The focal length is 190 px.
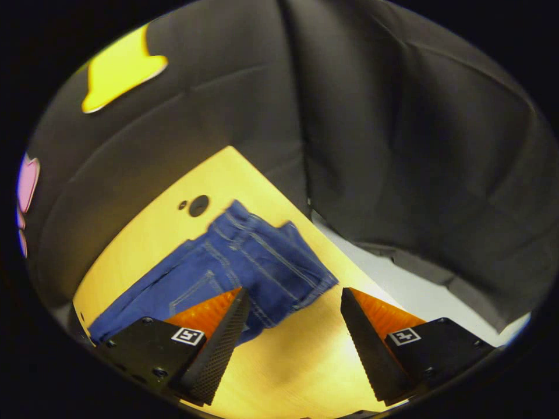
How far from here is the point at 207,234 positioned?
0.807 ft

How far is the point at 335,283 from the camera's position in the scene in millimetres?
179

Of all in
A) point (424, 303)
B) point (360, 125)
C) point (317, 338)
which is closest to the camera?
point (317, 338)

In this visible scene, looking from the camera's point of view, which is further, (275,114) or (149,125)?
(275,114)

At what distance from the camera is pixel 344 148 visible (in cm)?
45.3

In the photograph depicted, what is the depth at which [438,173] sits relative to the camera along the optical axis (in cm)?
30.4

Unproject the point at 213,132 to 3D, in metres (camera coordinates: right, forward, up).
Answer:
(-0.150, 0.365, 0.195)

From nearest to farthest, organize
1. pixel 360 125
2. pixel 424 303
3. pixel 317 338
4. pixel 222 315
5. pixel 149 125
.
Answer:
pixel 222 315, pixel 317 338, pixel 149 125, pixel 360 125, pixel 424 303

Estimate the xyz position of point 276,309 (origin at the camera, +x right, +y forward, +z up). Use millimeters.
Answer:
(-5, 172, -122)

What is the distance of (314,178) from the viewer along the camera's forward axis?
63.7cm

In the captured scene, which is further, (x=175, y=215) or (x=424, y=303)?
(x=424, y=303)

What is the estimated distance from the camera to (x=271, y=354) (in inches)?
5.95

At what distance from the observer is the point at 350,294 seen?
11.5cm

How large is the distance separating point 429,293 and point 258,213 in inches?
44.29

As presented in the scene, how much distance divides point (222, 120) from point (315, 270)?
14.87 inches

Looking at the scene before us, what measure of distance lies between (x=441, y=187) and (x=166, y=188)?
65.6 centimetres

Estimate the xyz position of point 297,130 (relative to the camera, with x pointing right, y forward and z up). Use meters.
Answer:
(0.047, 0.482, 0.256)

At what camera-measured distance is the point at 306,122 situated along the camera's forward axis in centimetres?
45.9

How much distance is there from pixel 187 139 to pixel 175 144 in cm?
2.9

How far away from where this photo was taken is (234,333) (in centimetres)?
9.0

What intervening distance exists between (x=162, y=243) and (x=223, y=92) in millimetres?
349

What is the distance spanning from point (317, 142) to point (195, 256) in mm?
448

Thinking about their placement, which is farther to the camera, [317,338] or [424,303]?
[424,303]
